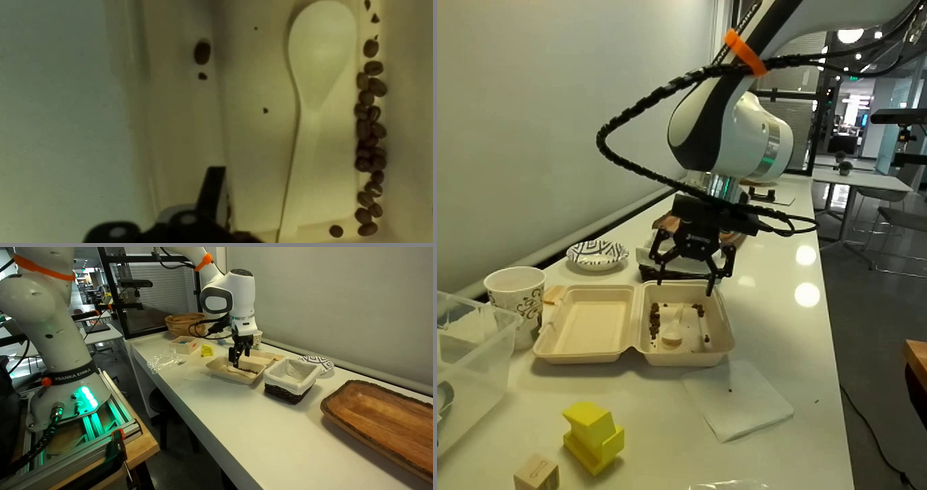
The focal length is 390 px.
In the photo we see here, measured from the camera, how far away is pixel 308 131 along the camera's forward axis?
0.226 m

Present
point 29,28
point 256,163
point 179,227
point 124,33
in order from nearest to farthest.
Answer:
point 179,227 < point 124,33 < point 29,28 < point 256,163

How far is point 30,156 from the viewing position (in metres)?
0.215

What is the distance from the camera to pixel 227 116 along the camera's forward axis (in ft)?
0.721

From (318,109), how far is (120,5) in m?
0.119

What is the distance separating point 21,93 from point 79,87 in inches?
1.09

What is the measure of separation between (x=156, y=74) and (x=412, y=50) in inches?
5.46

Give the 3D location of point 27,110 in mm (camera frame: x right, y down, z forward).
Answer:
(-95, -5, 210)

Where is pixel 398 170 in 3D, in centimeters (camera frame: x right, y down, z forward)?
(11.4, 3.1, 23.4)

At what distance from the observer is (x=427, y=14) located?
0.198m

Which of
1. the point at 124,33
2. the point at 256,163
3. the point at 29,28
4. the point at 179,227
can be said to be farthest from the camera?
the point at 256,163

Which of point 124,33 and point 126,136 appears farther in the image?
point 126,136

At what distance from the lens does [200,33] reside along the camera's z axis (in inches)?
8.21

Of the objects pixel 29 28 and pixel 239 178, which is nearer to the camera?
pixel 29 28

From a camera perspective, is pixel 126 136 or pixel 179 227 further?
pixel 126 136

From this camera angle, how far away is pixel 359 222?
24.8 cm

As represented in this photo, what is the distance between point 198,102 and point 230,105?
0.018 m

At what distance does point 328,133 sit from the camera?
0.229 metres

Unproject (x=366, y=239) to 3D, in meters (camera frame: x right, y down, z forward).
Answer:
(0.100, 0.079, 0.250)

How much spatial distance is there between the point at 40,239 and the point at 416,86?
22.6 centimetres

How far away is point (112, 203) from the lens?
224 millimetres

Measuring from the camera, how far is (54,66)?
20.6cm
